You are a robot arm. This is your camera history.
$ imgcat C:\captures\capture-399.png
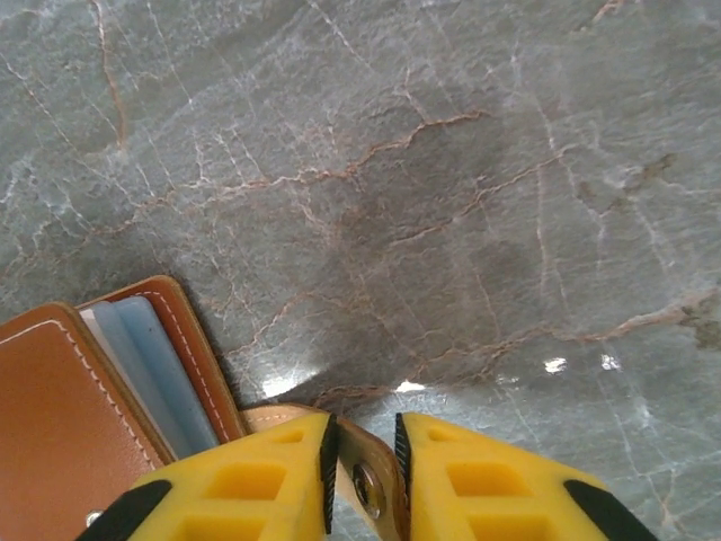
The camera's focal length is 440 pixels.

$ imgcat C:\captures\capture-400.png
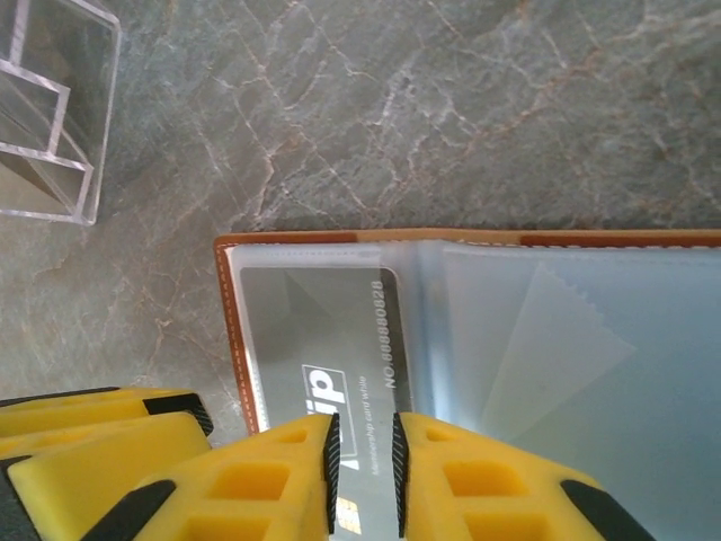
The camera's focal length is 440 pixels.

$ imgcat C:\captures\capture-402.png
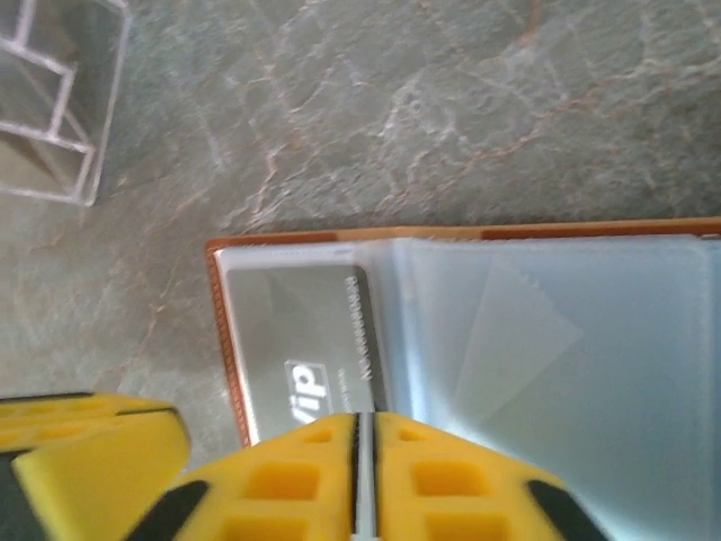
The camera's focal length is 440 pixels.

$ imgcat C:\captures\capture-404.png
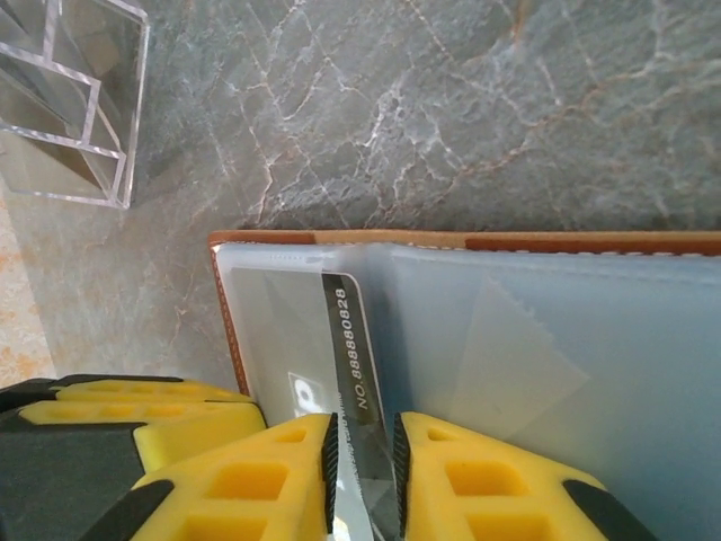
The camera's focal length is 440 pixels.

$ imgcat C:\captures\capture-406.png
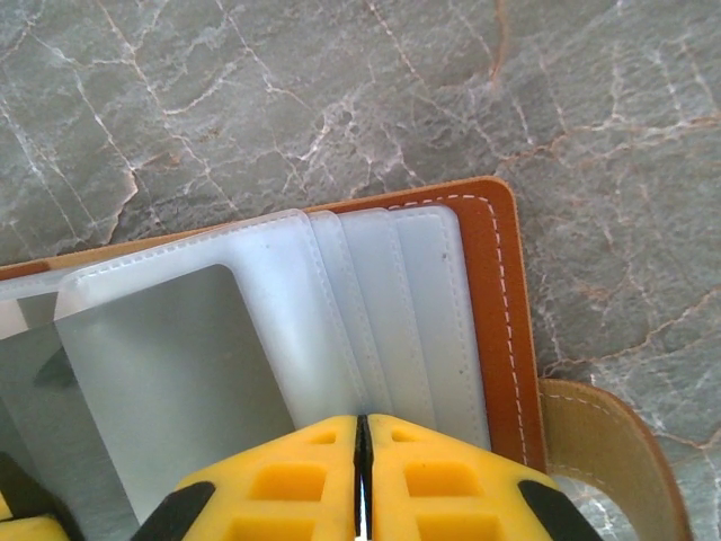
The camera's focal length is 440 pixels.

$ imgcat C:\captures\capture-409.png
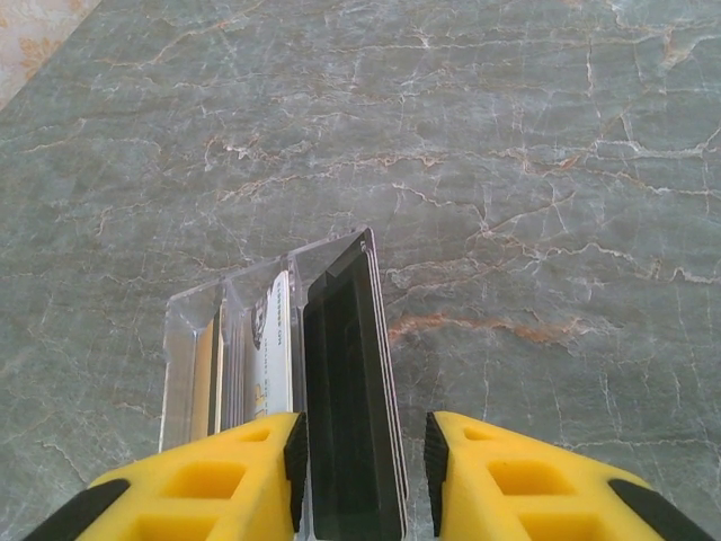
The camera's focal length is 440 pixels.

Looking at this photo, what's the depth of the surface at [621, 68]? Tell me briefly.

The surface at [621, 68] sits 23.0 cm from the camera.

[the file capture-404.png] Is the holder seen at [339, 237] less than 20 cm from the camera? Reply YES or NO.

YES.

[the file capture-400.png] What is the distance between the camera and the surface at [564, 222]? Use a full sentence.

In camera coordinates, the surface at [564, 222] has a depth of 8.7 cm.

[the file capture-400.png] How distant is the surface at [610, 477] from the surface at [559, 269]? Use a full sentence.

The segment joining the surface at [559, 269] and the surface at [610, 477] has a length of 4.6 cm.

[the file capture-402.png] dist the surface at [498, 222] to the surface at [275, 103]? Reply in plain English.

Straight-line distance, the surface at [498, 222] to the surface at [275, 103]: 7.2 cm.

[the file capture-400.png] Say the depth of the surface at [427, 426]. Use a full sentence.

The camera sees the surface at [427, 426] at a depth of 8.1 cm.

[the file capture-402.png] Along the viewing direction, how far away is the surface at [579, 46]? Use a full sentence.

The surface at [579, 46] appears at a camera distance of 7.9 cm.

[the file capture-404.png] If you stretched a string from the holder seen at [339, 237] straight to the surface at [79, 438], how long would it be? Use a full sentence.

distance from the holder seen at [339, 237] to the surface at [79, 438] is roughly 7.9 cm

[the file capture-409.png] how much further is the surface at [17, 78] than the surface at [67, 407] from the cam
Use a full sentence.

Seen from the camera, the surface at [17, 78] lies further off than the surface at [67, 407] by about 22.8 cm.

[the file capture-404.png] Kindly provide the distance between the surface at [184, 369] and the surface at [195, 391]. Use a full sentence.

As the crow flies, the surface at [184, 369] to the surface at [195, 391] is 7.2 cm.

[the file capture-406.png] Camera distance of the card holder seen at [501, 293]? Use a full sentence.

Relative to the camera, the card holder seen at [501, 293] sits at a depth of 8.1 cm.

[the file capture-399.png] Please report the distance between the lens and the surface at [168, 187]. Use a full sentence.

Along the camera's viewing axis, the surface at [168, 187] is 10.4 cm out.

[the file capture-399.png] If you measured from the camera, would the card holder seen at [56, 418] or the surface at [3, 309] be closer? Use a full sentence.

Between the card holder seen at [56, 418] and the surface at [3, 309], the one that comes first in depth is the card holder seen at [56, 418].

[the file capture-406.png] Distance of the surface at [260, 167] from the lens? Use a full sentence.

The image puts the surface at [260, 167] at a depth of 8.8 cm.

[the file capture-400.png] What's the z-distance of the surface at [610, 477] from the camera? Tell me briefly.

The surface at [610, 477] is at a depth of 9.1 cm.

